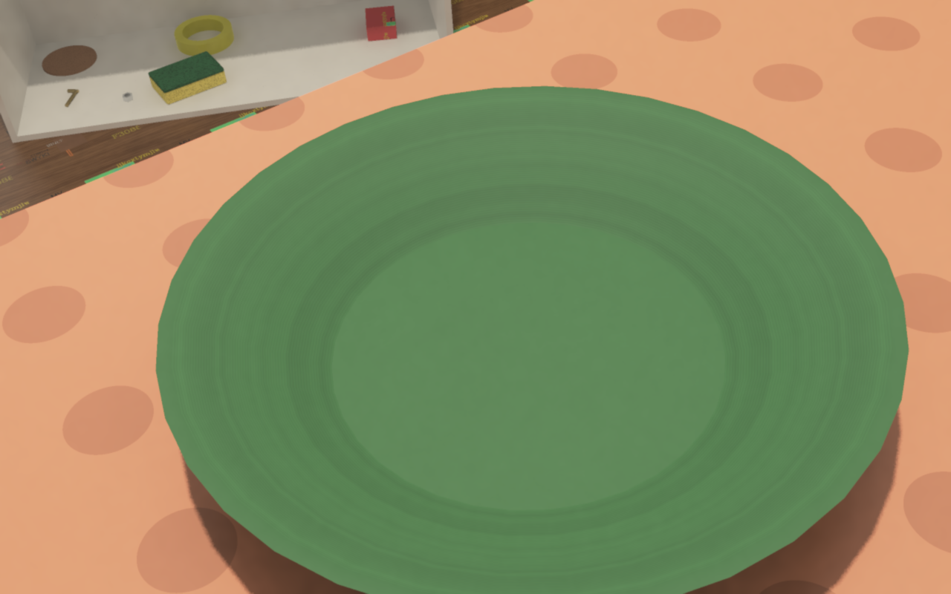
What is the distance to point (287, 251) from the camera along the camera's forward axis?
0.853 feet

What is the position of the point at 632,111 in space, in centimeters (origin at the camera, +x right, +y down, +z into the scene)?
(3.9, -4.6, 28.1)

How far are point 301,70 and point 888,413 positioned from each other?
190.5 cm

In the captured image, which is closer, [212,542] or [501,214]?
[212,542]

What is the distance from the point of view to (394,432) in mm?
232

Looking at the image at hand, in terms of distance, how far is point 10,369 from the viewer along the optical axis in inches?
10.09

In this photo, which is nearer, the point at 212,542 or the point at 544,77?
the point at 212,542

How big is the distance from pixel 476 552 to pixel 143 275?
0.402ft

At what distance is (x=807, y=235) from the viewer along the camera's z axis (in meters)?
0.249

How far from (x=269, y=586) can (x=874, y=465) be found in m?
0.120

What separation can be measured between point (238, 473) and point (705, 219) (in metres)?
0.123

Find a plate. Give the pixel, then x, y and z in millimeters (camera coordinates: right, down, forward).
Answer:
[532, 347], at (12, 11, 247)

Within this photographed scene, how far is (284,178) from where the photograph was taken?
0.269m

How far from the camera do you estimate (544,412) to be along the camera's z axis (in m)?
0.234

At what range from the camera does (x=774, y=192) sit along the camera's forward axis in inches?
10.19

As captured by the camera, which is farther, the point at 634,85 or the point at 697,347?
the point at 634,85

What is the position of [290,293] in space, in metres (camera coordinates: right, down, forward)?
(-0.041, -0.001, 0.254)

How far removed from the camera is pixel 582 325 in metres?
0.251
